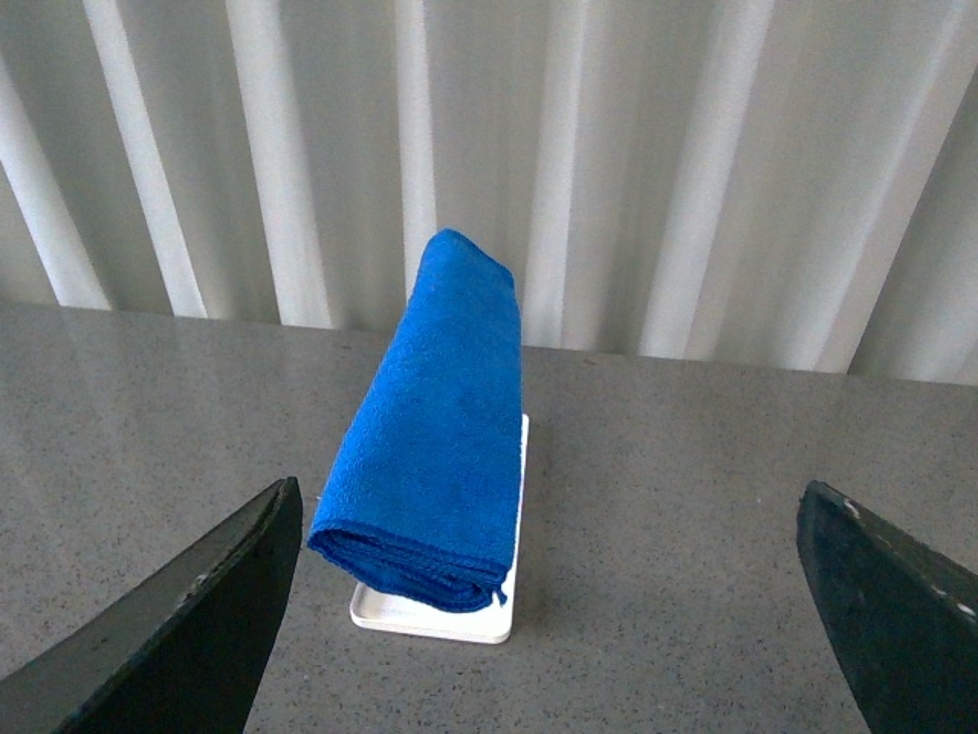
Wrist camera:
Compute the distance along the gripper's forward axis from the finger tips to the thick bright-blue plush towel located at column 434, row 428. Roughly 7.9 in.
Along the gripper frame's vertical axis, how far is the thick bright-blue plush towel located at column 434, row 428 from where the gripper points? Down: 4.9 in.
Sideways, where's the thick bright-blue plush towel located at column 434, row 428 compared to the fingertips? Left: 1.5 in.
